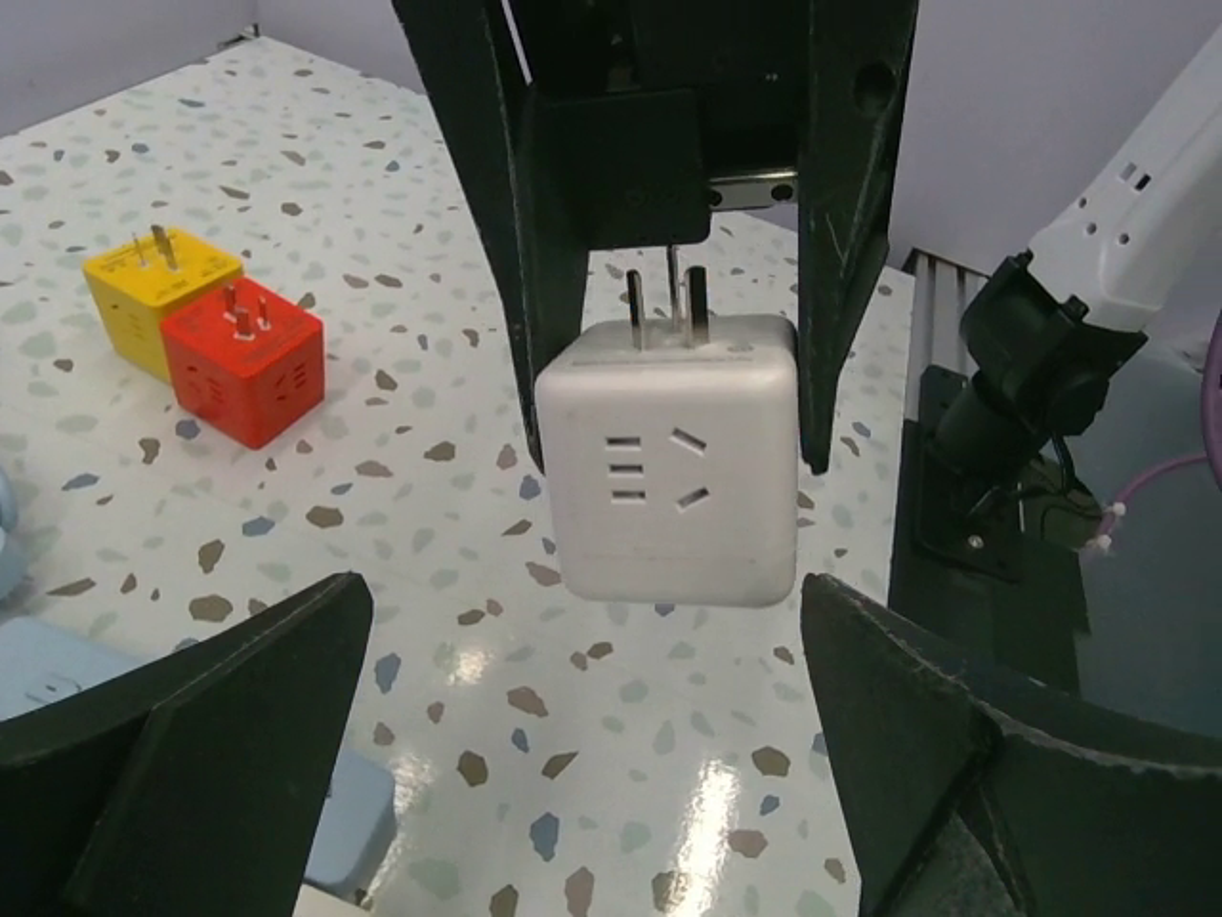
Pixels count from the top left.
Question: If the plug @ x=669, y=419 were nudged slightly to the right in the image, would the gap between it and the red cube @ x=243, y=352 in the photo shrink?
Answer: No.

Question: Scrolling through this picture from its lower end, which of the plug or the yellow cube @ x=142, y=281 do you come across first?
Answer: The plug.

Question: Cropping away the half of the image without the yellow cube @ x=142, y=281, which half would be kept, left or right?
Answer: Left.

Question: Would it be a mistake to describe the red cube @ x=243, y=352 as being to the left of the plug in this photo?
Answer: No.

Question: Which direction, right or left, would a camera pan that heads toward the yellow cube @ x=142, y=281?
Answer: Left.

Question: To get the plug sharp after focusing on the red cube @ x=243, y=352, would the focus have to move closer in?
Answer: Yes.

